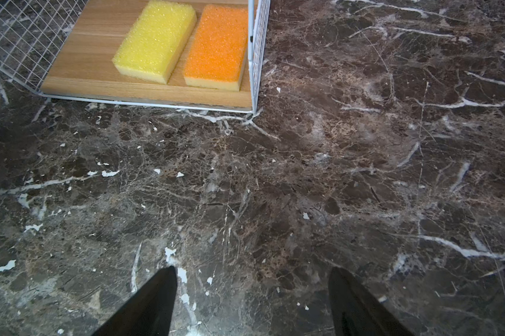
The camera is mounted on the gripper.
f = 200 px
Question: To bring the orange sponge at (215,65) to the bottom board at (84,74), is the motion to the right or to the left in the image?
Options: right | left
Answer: left

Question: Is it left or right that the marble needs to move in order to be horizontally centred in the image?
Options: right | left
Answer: left

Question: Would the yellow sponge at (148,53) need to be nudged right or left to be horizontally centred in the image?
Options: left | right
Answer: right

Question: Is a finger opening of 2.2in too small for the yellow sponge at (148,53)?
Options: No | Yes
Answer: Yes

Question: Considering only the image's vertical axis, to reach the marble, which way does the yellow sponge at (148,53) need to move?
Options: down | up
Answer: down

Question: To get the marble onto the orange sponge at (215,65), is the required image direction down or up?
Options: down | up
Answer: up

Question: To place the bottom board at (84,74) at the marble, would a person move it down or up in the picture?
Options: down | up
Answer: down

